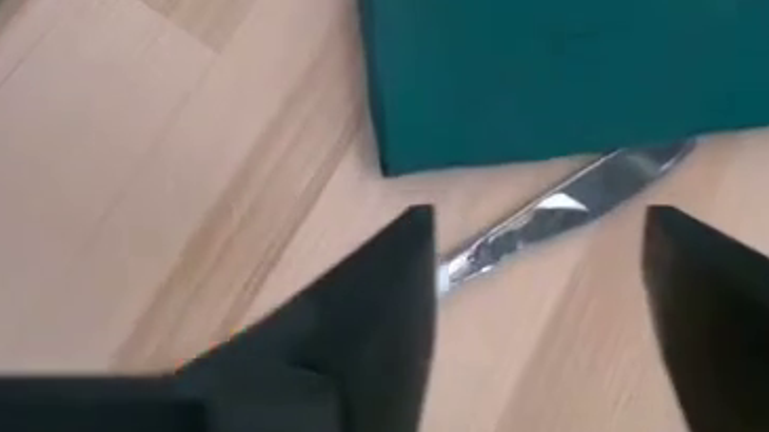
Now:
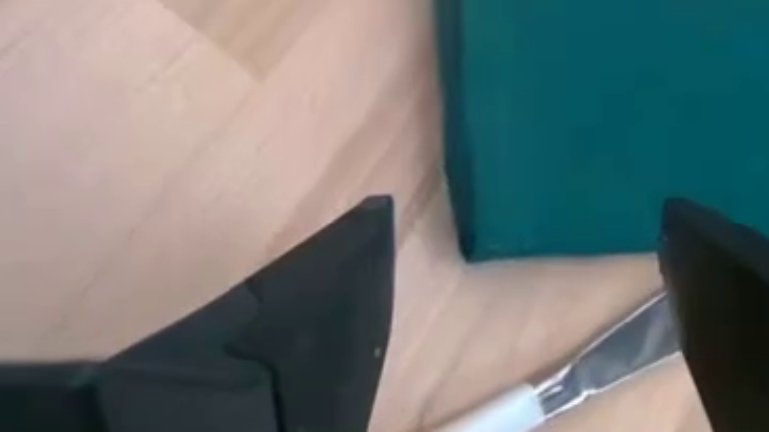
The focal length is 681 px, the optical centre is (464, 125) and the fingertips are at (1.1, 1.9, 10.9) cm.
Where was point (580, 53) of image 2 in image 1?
[481, 7]
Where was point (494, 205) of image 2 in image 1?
[407, 137]
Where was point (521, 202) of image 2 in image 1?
[432, 133]
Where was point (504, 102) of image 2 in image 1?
[412, 56]
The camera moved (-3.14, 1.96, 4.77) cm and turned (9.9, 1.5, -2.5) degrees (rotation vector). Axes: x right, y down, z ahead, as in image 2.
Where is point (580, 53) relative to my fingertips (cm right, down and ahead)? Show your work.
Match in image 1: (481, 7)
Lens distortion: small
With the camera's turn undone = (481, 7) rotated by (-9.9, -1.5, 2.5) degrees = (466, 126)
Parallax in x = 466 - 580 = -114 px
Pixels from centre = 466 - 464 = 2 px
Depth = (focal length * move right - pixels from centre * move ahead) / parallax = (681 * (-3.14) - 2 * 4.77) / (-114) = (-2138.34 - 9.54) / (-114) = -2147.88 / (-114) = 18.8 cm
Right of the camera = (x - centre x) * depth / focal length = (580 - 464) * 18.8 / 681 = 3.2 cm
Down from the camera = (y - centre y) * depth / focal length = (53 - 125) * 18.8 / 681 = -2.0 cm
From the fingertips = (right, down, depth) - fingertips = (3.2, -2.0, 18.8) - (1.1, 1.9, 10.9) = (2.1, -3.9, 7.9) cm
Between the fingers? no
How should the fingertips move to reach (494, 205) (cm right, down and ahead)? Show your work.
Match in image 1: (407, 137)
Lens distortion: small
With the camera's turn undone = (407, 137) rotated by (-9.9, -1.5, 2.5) degrees = (385, 253)
Parallax in x = 385 - 494 = -109 px
Pixels from centre = 385 - 464 = -79 px
Depth = (focal length * move right - pixels from centre * move ahead) / parallax = (681 * (-3.14) - (-79) * 4.77) / (-109) = (-2138.34 - (-376.83)) / (-109) = -1761.51 / (-109) = 16.2 cm
Right of the camera = (x - centre x) * depth / focal length = (494 - 464) * 16.2 / 681 = 0.7 cm
Down from the camera = (y - centre y) * depth / focal length = (205 - 125) * 16.2 / 681 = 1.9 cm
From the fingertips = (right, down, depth) - fingertips = (0.7, 1.9, 16.2) - (1.1, 1.9, 10.9) = (-0.4, 0.0, 5.3) cm
Between the fingers? no
